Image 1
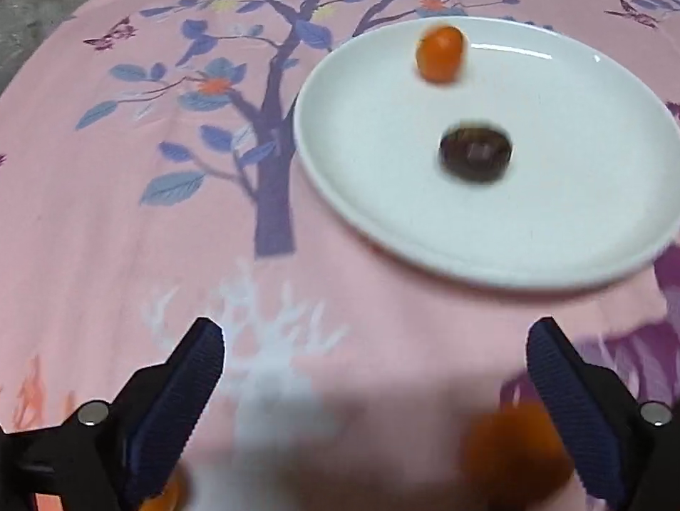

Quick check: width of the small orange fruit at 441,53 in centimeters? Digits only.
3.6
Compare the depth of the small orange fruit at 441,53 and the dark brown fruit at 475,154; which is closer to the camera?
dark brown fruit
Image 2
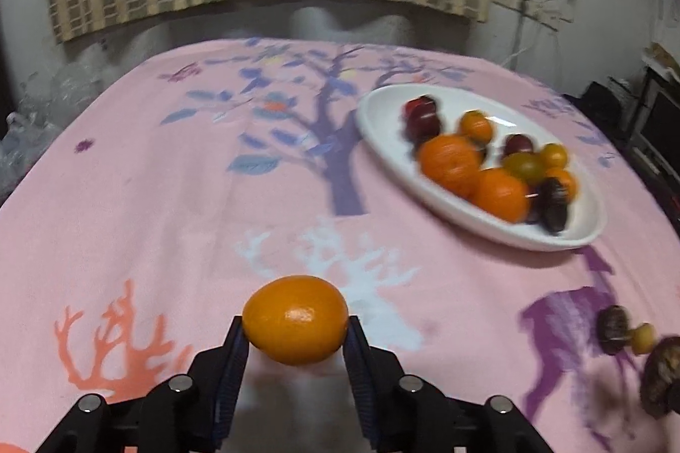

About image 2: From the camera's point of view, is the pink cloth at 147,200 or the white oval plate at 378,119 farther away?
white oval plate
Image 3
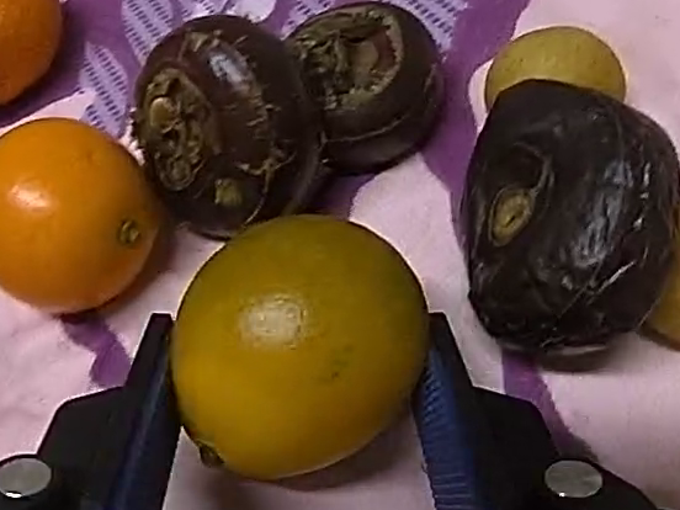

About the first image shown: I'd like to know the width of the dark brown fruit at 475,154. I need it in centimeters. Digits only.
4.2
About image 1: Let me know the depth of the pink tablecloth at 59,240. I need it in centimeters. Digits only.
23.0
